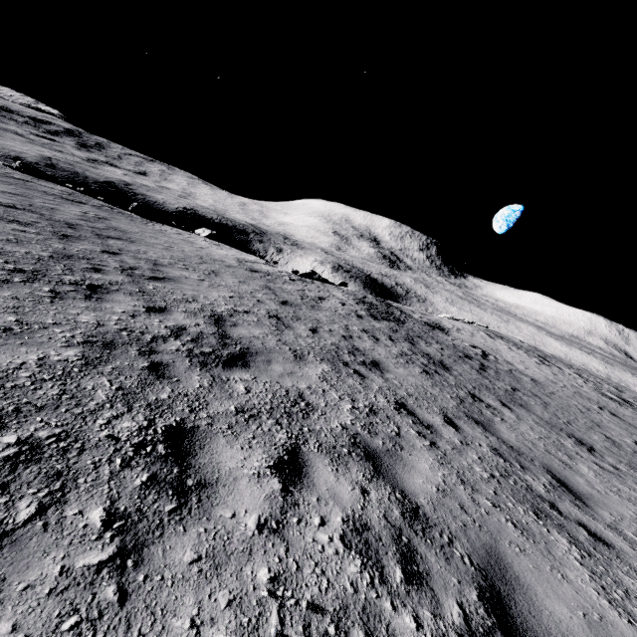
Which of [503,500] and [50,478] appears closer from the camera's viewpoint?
[50,478]

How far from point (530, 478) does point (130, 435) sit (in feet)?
18.5

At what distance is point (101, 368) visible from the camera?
10.9ft

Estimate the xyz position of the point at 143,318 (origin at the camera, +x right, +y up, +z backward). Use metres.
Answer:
(-2.81, 0.01, -5.12)

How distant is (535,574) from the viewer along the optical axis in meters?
2.89

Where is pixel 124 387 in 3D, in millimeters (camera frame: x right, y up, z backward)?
(-1940, -693, -3191)

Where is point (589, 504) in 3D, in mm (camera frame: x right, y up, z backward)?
(4215, -2884, -4949)

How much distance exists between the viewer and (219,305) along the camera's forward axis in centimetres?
756

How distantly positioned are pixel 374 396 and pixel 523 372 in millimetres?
13505

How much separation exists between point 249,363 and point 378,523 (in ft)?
9.90

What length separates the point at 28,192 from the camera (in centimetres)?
1191

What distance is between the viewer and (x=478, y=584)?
2514 mm

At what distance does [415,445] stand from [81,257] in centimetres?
761

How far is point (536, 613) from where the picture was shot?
246 centimetres

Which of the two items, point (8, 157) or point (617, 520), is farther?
point (8, 157)

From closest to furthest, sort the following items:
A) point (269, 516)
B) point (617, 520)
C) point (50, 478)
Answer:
point (50, 478), point (269, 516), point (617, 520)

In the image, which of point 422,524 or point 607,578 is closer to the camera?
point 422,524

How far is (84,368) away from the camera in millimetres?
3205

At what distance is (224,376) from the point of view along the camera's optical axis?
14.1 ft

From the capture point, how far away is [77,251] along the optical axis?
723 centimetres

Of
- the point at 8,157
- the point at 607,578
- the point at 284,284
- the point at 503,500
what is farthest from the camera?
the point at 8,157

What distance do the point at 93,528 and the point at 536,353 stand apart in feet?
108

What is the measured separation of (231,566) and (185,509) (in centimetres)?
50
